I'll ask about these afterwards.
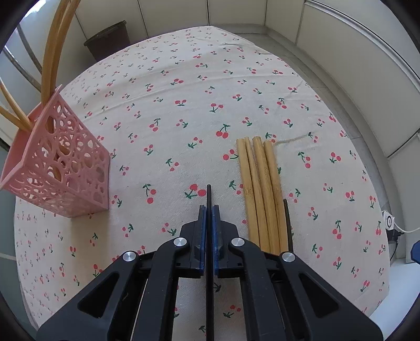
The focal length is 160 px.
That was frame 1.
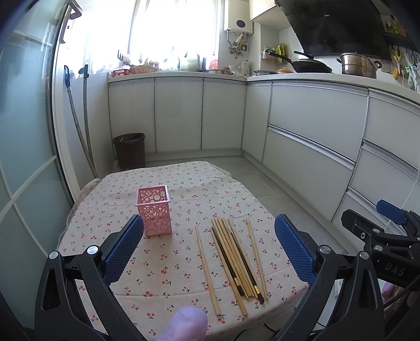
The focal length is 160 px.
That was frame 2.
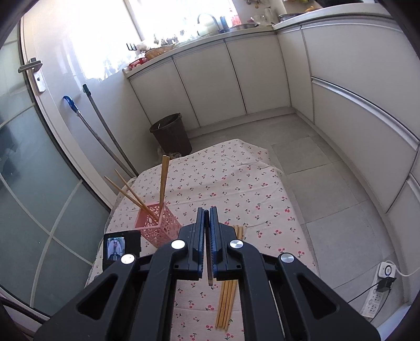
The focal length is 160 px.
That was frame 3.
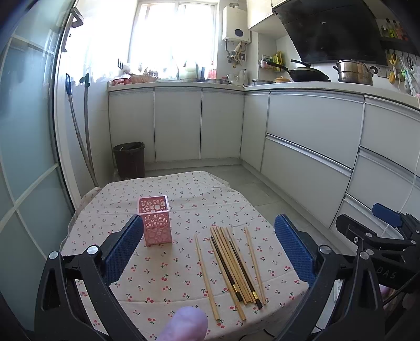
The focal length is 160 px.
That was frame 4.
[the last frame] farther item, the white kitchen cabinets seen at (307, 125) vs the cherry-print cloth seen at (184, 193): The white kitchen cabinets.
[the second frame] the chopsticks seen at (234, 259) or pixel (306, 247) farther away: The chopsticks seen at (234, 259).
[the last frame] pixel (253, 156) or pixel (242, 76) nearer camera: Pixel (253, 156).
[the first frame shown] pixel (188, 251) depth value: 7.4 cm.
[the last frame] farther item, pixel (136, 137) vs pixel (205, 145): Pixel (205, 145).
